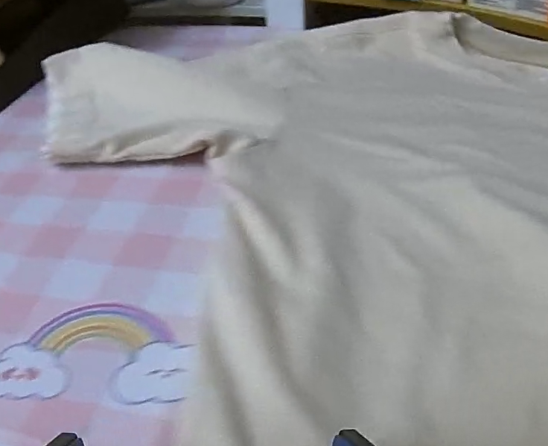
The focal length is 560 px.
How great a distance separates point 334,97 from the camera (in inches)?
15.49

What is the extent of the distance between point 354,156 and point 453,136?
0.080m

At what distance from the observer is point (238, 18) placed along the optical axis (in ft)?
1.998

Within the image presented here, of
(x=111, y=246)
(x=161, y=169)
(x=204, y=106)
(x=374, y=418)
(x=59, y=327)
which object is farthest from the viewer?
(x=204, y=106)

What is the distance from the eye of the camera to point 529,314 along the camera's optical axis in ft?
0.734

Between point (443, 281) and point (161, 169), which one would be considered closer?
point (443, 281)

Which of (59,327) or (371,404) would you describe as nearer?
(371,404)

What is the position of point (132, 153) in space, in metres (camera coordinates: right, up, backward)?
(-0.084, 0.043, -0.326)

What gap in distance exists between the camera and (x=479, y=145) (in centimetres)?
34.4

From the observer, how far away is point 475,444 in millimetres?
175

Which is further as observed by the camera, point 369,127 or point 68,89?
point 68,89

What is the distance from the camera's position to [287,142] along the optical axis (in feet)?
1.092

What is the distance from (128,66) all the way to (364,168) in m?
0.204

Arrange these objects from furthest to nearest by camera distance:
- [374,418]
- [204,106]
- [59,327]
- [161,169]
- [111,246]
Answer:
[204,106] → [161,169] → [111,246] → [59,327] → [374,418]

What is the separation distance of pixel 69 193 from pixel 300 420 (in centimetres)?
19.6

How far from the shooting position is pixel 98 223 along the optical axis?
282 millimetres

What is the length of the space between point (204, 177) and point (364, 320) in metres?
0.136

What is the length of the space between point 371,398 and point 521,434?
0.192 feet

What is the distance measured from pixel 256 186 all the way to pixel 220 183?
1.9 cm

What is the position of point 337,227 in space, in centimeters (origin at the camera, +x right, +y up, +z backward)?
(3.1, -0.2, -27.1)

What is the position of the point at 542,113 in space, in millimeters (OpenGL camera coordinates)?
(211, 91, -396)

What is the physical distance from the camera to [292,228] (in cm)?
27.0

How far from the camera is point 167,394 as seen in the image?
0.638 feet
